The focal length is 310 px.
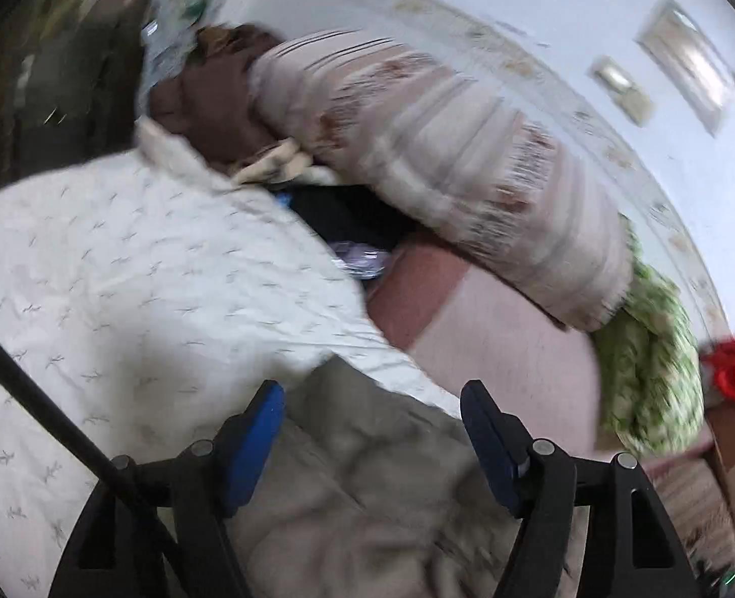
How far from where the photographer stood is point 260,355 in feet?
1.06

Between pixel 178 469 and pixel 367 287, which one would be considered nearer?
pixel 178 469

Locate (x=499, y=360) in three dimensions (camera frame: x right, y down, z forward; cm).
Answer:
(22.3, 10.3, 48.4)

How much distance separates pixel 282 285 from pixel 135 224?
229 millimetres

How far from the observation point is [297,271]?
439mm

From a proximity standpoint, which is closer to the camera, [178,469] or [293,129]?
[178,469]

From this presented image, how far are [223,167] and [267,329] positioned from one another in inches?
11.26

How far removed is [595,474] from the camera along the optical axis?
0.198ft

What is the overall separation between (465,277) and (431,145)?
0.697 feet

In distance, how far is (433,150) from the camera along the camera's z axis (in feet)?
1.35

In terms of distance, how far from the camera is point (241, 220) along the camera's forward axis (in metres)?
0.43

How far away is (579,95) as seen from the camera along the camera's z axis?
467mm

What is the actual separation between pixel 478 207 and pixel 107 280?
1.629 feet

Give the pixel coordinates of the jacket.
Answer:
(356, 511)

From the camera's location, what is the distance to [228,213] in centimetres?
42.7

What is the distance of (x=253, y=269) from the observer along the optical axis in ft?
1.29

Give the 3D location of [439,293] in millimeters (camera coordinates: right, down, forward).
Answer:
(114, -8, 483)
